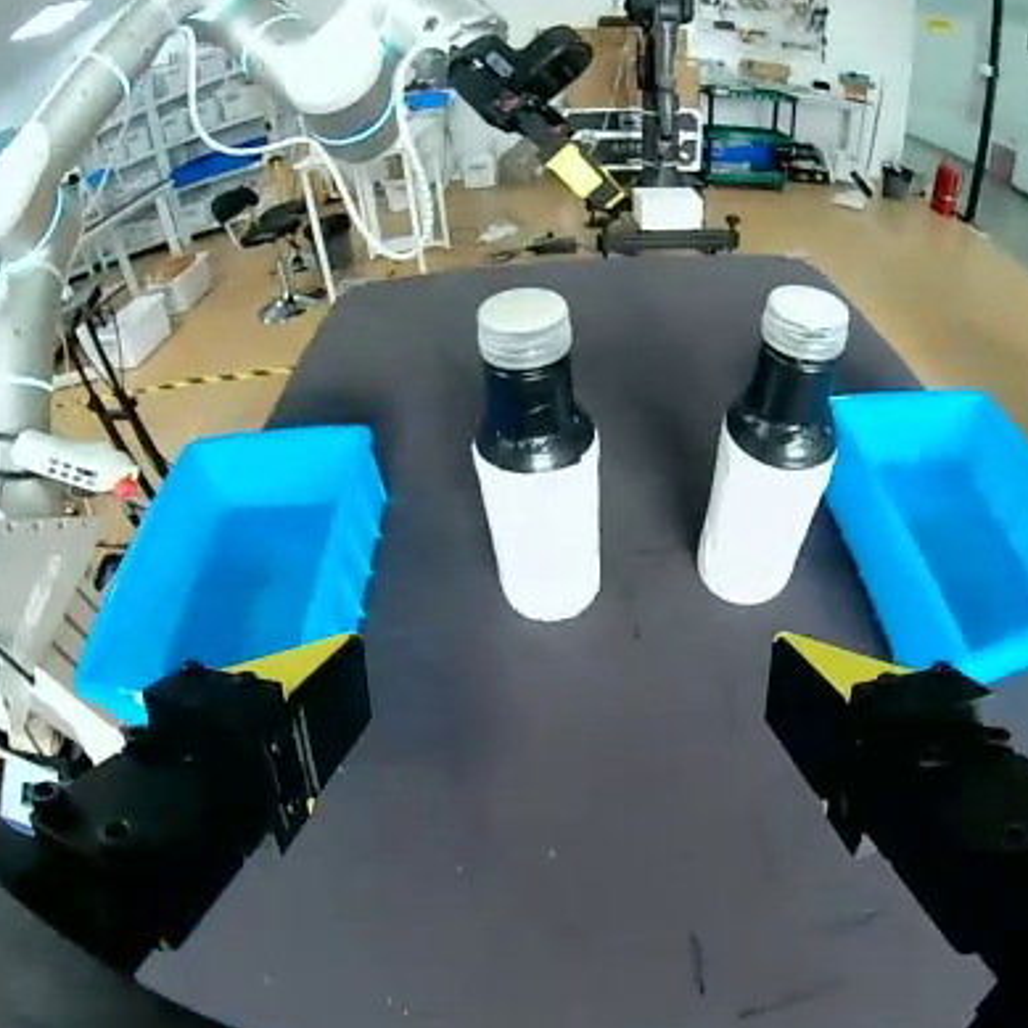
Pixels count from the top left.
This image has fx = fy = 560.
Exceeds 3 inches in width: the cap located at (521, 321)?
Options: No | Yes
No

Please tell me the depth of the cap located at (521, 321) as seen from the camera.
Options: 26 inches | 9 inches | 45 inches | 15 inches
9 inches

How far is the bottle located at (778, 432) from me, looking through this camera?
Options: 7 inches | 10 inches
10 inches

How far is it from the cap located at (521, 321) over to the bottle located at (778, 432)?
Options: 2 inches | 5 inches | 11 inches | 1 inch
5 inches

